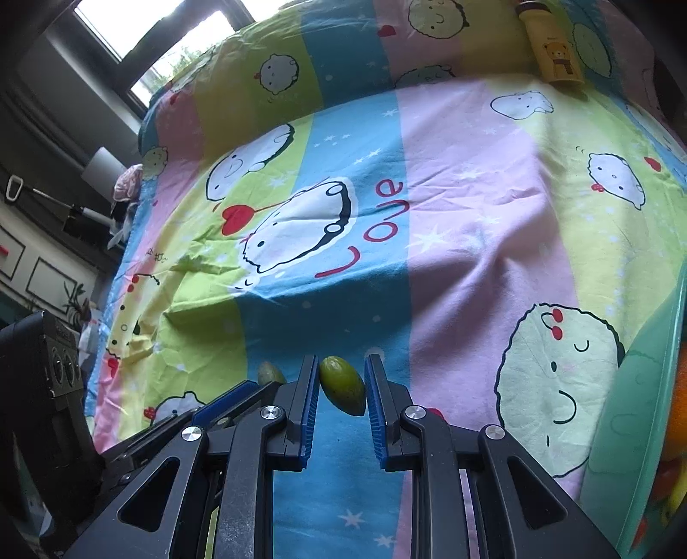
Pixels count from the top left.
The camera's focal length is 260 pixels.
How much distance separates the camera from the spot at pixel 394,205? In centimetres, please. 18.6 cm.
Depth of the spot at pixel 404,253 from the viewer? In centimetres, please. 14.5 cm.
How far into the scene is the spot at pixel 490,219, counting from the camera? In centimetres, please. 12.8 cm.
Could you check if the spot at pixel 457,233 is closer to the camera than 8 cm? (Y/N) N.
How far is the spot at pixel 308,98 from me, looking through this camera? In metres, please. 0.346 m.
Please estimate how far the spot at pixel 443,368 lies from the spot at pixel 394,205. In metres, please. 0.121 m.
